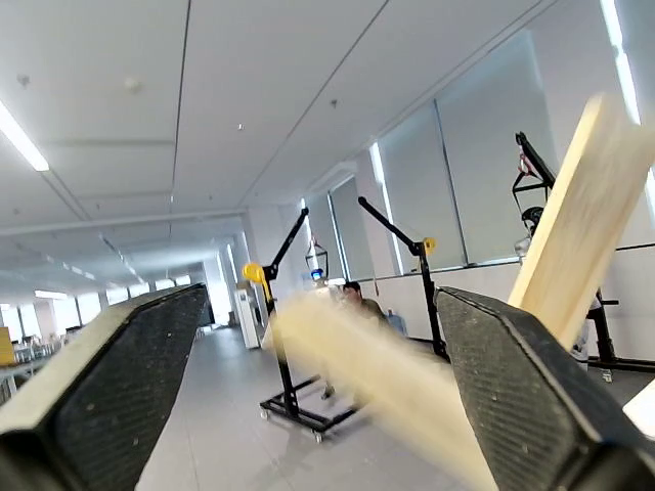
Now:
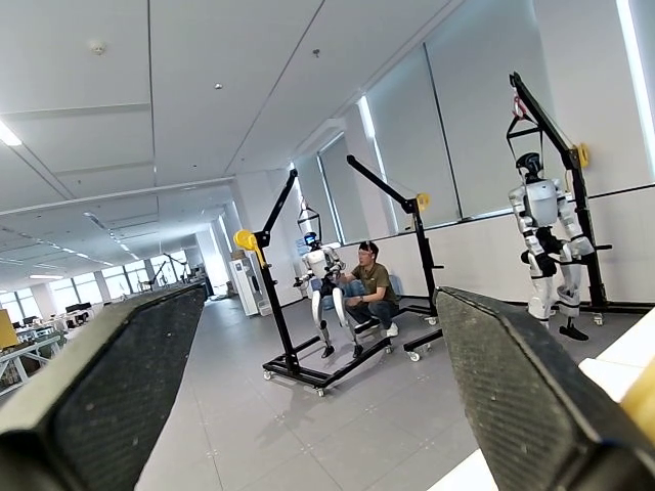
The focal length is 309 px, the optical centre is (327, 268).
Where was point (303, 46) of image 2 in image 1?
[322, 97]
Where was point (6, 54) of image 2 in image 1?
[45, 87]
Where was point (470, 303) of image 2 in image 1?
on the gripper
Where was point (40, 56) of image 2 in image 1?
[77, 92]
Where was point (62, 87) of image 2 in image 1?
[95, 120]
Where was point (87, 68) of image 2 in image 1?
[121, 105]
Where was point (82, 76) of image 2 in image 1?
[115, 112]
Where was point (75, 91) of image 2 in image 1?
[106, 125]
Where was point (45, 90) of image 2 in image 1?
[78, 122]
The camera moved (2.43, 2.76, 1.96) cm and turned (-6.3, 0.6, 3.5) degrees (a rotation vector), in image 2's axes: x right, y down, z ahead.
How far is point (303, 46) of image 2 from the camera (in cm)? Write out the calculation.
Same point in image 1: (322, 97)
Lens distortion: small
With the camera's turn undone = (322, 97) rotated by (6.3, -0.6, -3.5) degrees = (306, 50)
Shift in y = 50 - 46 = 4 px, too small to triangulate
Estimated depth ≈ 248.3 cm
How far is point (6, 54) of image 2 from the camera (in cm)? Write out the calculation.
Same point in image 1: (45, 87)
Lens distortion: too large to triangulate
Estimated depth ≈ 169.2 cm
